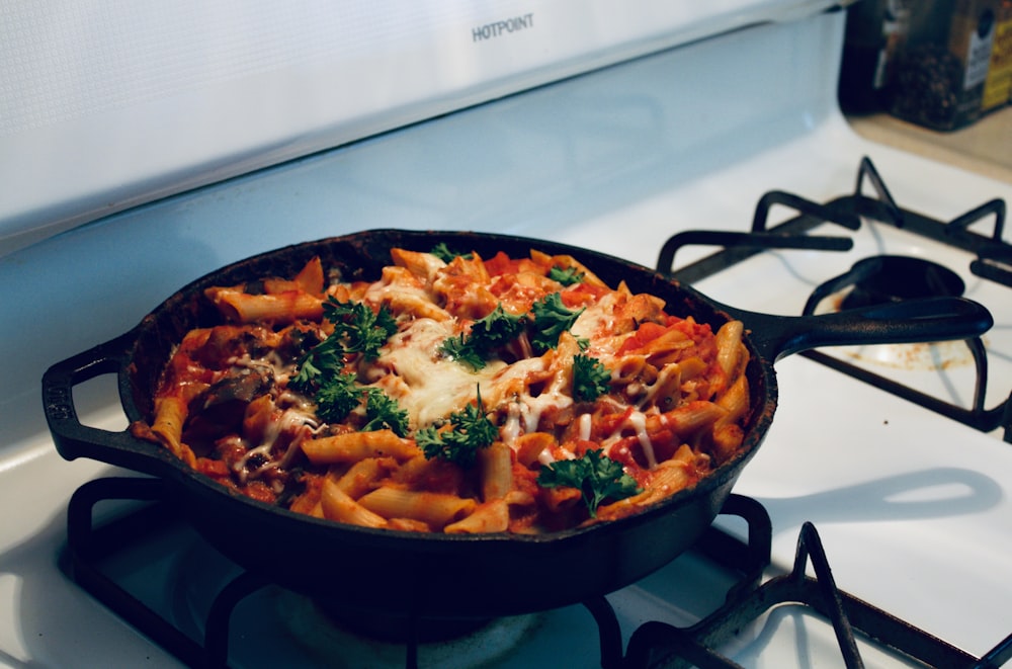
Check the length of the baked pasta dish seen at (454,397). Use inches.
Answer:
It's 11.4in long.
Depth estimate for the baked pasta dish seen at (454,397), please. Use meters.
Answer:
Roughly 0.746m from the viewpoint.
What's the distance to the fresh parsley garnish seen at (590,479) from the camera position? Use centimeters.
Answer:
Around 68.5cm.
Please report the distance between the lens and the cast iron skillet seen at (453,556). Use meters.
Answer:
I'd estimate 0.645m.
